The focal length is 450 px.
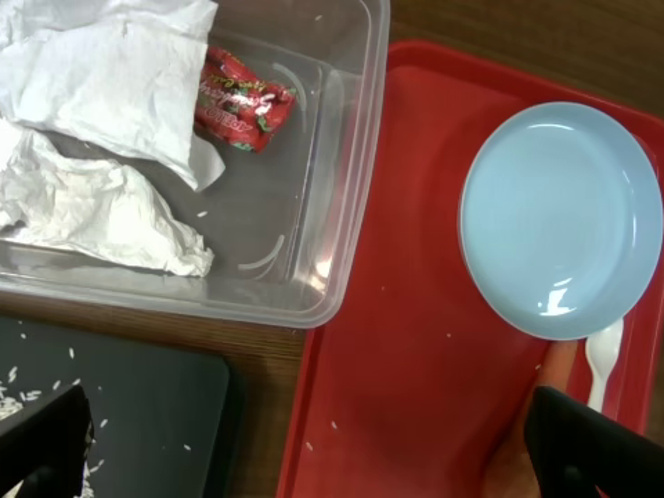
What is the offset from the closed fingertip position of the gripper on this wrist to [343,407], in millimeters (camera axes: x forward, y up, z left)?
(238, -84, -14)

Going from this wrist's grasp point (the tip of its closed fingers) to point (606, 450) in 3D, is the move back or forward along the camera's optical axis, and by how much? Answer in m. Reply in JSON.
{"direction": "back", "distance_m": 0.023}

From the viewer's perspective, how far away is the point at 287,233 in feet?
1.046

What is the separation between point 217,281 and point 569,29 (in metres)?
0.354

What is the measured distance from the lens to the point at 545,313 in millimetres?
367

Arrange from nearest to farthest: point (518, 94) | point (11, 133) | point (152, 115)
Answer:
point (152, 115) → point (11, 133) → point (518, 94)

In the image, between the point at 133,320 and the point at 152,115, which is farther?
the point at 133,320

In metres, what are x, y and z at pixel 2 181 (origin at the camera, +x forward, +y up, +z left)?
(0.247, 0.039, 0.190)

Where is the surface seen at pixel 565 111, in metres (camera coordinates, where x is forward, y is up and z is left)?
(0.365, 0.110, -0.185)

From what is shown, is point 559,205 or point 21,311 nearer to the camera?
point 21,311

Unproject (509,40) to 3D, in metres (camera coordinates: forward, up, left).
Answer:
(0.368, 0.168, -0.143)

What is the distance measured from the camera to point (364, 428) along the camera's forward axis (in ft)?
1.106

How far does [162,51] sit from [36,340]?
19.9 centimetres

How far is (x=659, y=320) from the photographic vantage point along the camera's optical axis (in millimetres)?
389

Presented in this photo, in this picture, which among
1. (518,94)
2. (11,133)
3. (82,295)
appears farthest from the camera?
(518,94)

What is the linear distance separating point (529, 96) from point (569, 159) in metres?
0.062

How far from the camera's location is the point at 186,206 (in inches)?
11.82

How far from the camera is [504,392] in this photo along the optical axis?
36.5 centimetres

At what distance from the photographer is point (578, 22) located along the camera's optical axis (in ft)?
1.264

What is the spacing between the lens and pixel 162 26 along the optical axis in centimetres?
25.6

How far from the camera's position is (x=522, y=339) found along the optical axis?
36.9cm

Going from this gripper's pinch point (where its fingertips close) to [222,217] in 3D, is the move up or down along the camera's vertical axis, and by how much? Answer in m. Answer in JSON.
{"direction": "up", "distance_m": 0.055}

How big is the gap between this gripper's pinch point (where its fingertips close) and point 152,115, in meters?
0.217

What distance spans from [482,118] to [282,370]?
248 millimetres

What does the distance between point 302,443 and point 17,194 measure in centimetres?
24.7

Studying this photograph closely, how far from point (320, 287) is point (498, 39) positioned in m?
0.268
